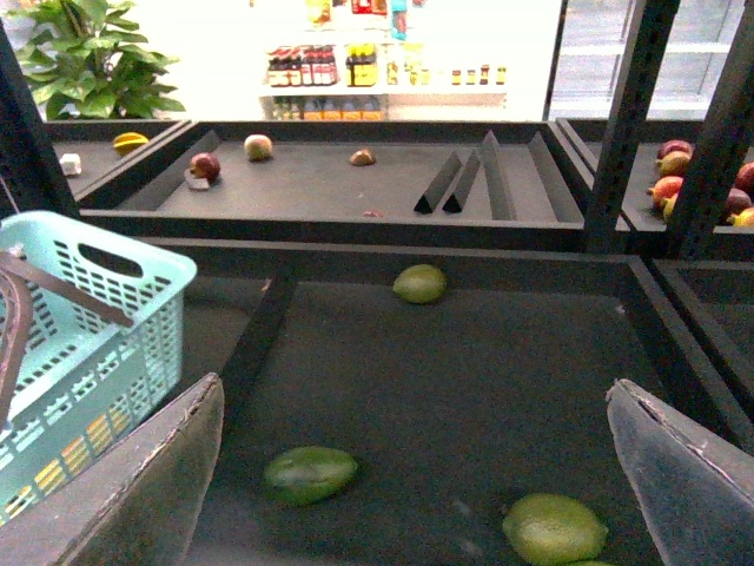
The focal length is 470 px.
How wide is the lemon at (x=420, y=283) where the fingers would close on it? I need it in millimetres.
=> The span of the lemon at (x=420, y=283) from edge to edge is 90 mm.
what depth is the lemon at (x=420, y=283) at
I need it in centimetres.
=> In camera coordinates, the lemon at (x=420, y=283) has a depth of 80.6 cm.
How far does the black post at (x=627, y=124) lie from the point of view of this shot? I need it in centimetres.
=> The black post at (x=627, y=124) appears at a camera distance of 71.2 cm.
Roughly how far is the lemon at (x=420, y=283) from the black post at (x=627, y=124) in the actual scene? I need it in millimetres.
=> The distance of the lemon at (x=420, y=283) from the black post at (x=627, y=124) is about 404 mm.
